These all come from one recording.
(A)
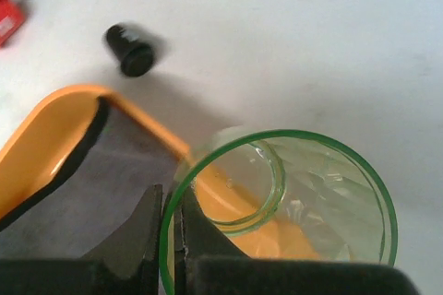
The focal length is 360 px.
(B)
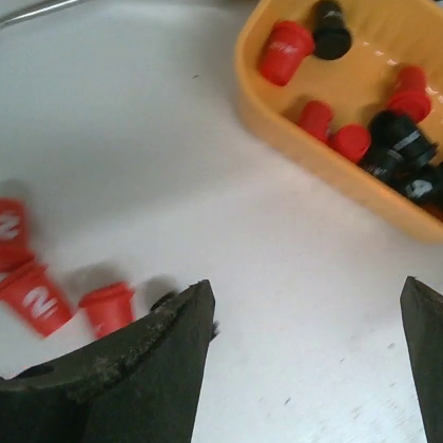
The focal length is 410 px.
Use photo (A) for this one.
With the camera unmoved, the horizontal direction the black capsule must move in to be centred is right.
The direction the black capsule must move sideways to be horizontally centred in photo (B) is left.
